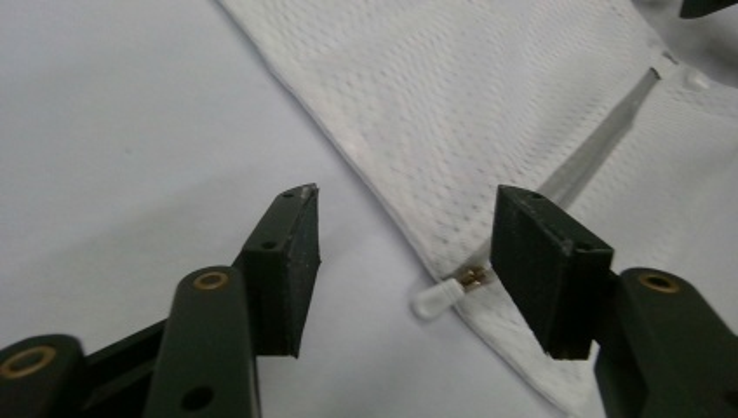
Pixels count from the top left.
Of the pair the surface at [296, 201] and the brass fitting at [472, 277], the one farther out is the brass fitting at [472, 277].
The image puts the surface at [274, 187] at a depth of 14 cm.
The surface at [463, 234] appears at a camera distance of 17 cm.
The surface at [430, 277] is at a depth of 15 cm.
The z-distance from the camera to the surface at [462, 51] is 21 cm.
